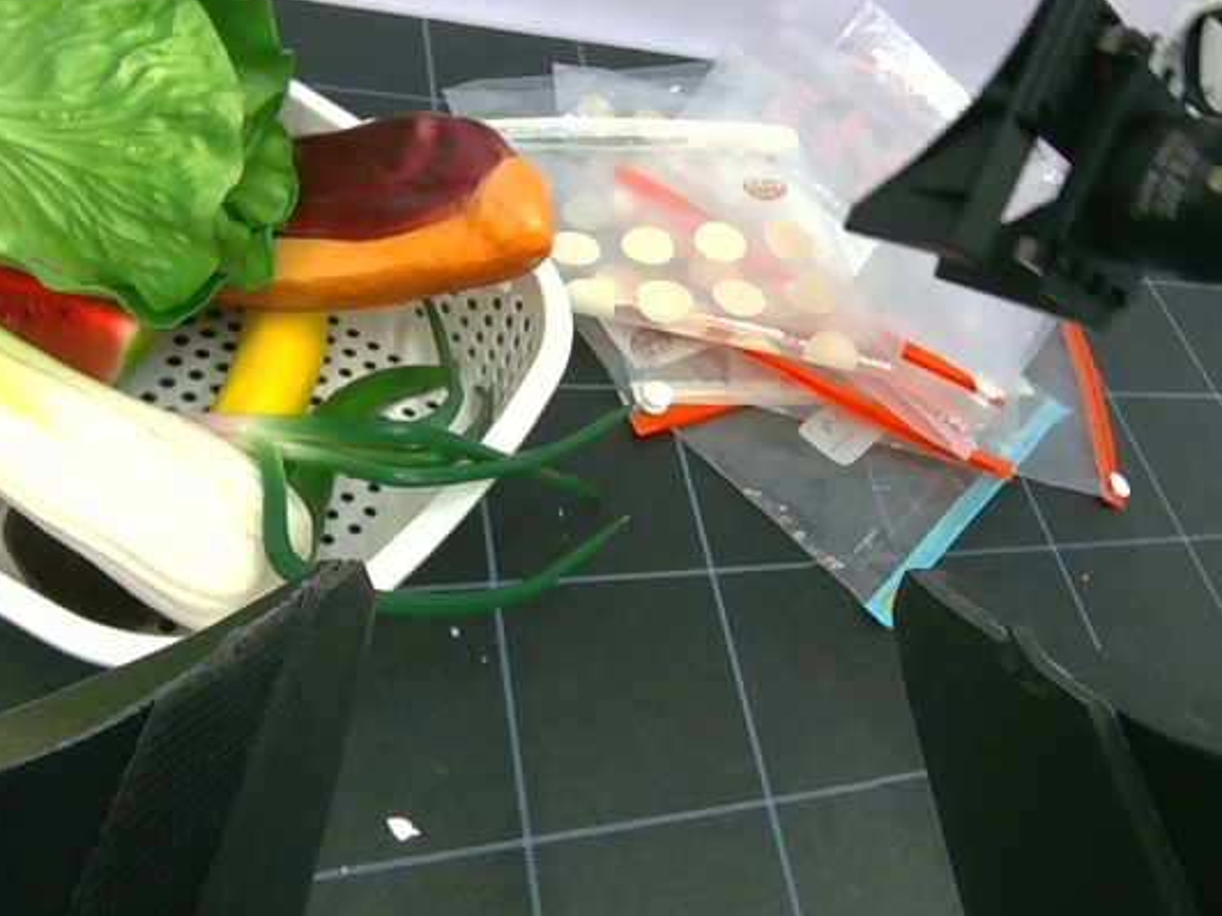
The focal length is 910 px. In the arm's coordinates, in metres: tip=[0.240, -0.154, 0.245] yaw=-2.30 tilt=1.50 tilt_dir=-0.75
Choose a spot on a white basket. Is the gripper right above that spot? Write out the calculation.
White basket: at (509, 330)
Going straight down, the gripper lands at: (452, 880)
Offset right in the image ≈ -0.009 m, after correcting for the viewing angle (in raw pixels, the point is right of the landing spot)
Offset up in the image ≈ 0.214 m
Image right, in the arm's axes = (cos(yaw), sin(yaw)) = (cos(-2.30), sin(-2.30)) = (-0.666, -0.746)
Image up, in the arm's axes = (-sin(yaw), cos(yaw)) = (0.746, -0.666)
Move = offset right × image right + offset up × image up = -0.009 × (-0.666, -0.746) + 0.214 × (0.746, -0.666) = (0.166, -0.136) m
Goal = tip + move = (0.240, -0.154) + (0.166, -0.136) = (0.406, -0.290) m
Length of the move = √(0.166² + (-0.136)²) = 0.215 m
Lined up (within 0.02 m)? 0.215 ≥ 0.02, so no
